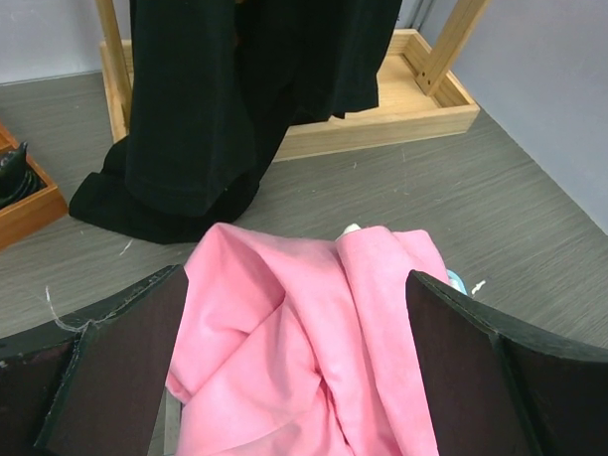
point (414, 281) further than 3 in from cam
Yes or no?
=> yes
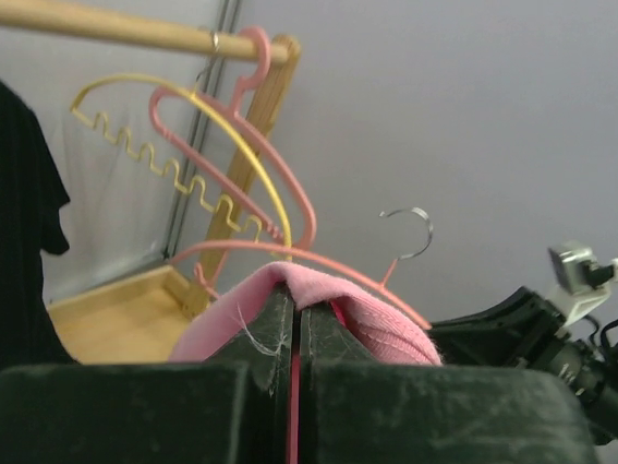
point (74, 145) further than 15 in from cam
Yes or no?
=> yes
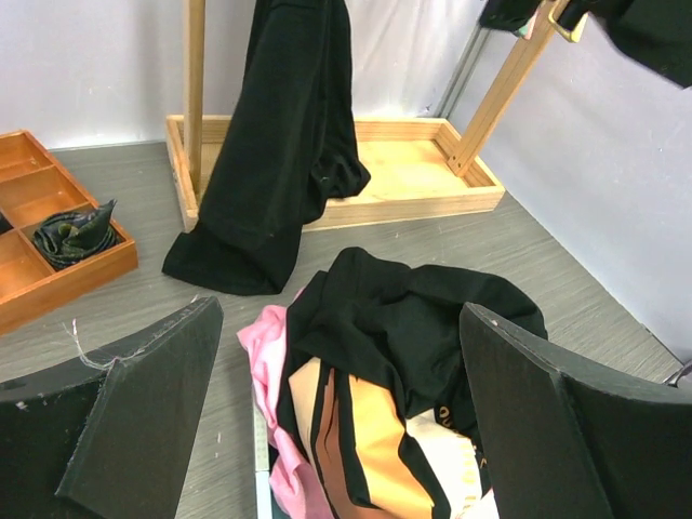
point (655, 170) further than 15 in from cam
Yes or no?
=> yes
